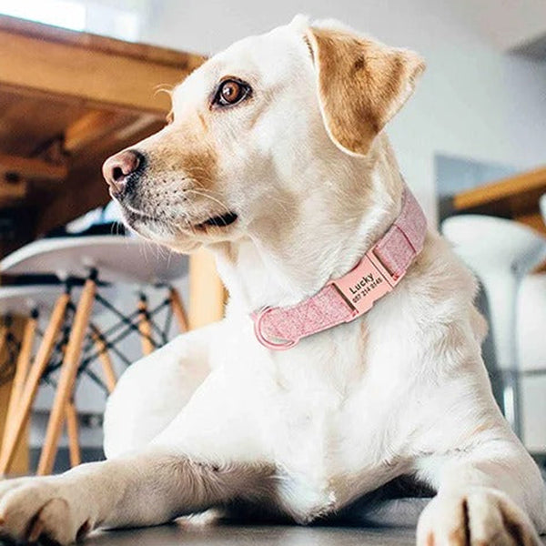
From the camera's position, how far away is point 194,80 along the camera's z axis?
1.18 metres

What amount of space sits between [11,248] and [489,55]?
292 cm

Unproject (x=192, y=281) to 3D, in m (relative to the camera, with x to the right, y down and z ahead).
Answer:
(-0.17, 0.02, 2.08)

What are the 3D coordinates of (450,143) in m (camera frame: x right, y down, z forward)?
(0.89, -0.65, 5.03)

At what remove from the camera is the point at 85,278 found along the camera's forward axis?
2479 millimetres

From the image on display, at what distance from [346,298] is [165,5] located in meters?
3.61

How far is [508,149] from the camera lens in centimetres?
525

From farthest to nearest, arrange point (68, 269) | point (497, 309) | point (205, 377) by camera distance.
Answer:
1. point (497, 309)
2. point (68, 269)
3. point (205, 377)

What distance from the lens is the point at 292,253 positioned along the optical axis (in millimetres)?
1094

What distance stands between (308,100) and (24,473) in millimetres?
2058

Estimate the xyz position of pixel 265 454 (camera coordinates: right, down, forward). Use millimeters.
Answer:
(-8, 191, 1058)

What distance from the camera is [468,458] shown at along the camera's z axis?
93cm

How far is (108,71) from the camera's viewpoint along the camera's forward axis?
1.84 m

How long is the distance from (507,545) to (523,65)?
5.06 m

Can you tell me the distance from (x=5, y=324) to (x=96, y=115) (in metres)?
1.34

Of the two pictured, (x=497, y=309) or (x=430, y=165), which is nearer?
(x=497, y=309)

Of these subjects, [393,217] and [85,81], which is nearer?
[393,217]

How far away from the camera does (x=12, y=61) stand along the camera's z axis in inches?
68.8

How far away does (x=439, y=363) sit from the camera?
39.2 inches

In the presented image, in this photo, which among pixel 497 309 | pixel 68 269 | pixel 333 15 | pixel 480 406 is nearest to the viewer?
pixel 480 406

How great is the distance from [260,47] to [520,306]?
7.73 feet

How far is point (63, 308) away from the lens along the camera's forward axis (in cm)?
249

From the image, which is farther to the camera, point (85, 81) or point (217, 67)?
point (85, 81)
